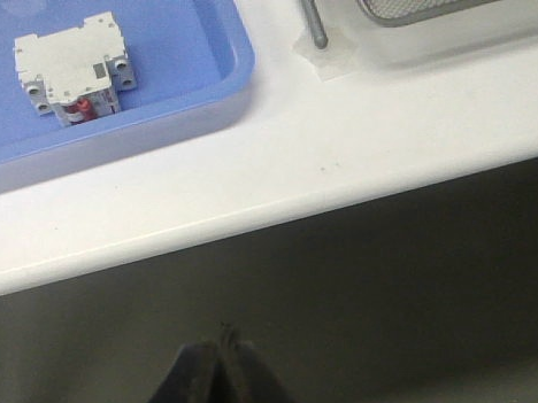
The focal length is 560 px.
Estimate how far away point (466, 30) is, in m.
0.425
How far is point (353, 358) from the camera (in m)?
1.124
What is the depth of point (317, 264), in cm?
120.3
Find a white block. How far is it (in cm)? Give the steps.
Position in the image: (71, 75)
Endpoints: (23, 88), (128, 57)
Size in pixels = √((128 − 23)² + (88 − 57)²) = 109 px
Actual size ≈ 7.4 cm
Depth = focal length × actual size / size in pixels = 560 × 7.4 / 109 = 38.0 cm
